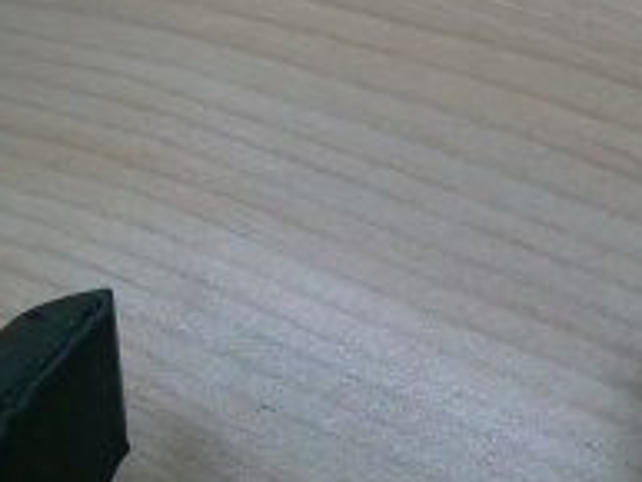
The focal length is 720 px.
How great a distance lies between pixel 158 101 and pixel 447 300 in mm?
67

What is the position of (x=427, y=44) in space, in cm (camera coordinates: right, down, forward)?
(2.1, -3.7, 14.0)

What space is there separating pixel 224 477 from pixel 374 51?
0.08m

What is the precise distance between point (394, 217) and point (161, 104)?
0.165 feet

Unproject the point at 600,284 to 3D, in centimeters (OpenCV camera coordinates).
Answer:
(4.5, 0.7, 11.5)

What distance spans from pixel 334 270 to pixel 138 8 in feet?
0.23

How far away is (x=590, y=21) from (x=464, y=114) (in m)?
0.03

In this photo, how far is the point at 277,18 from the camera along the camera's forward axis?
0.479 feet

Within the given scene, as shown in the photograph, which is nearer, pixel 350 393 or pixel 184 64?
pixel 350 393

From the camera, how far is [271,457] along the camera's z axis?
0.11 m

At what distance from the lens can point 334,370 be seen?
113 millimetres

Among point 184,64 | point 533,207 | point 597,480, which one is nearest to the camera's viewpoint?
point 597,480

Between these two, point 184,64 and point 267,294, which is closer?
point 267,294

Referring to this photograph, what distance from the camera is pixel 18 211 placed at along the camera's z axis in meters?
0.13

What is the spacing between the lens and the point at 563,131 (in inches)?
5.07

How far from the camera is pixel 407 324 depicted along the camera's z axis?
0.380ft

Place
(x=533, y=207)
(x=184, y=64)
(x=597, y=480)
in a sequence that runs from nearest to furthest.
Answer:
(x=597, y=480)
(x=533, y=207)
(x=184, y=64)

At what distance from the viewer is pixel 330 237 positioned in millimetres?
124

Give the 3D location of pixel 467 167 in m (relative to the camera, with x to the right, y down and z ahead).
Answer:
(0.026, -0.013, 0.127)

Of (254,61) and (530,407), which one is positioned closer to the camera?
(530,407)

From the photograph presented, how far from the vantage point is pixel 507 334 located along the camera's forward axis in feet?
0.37

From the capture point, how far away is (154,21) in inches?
5.85
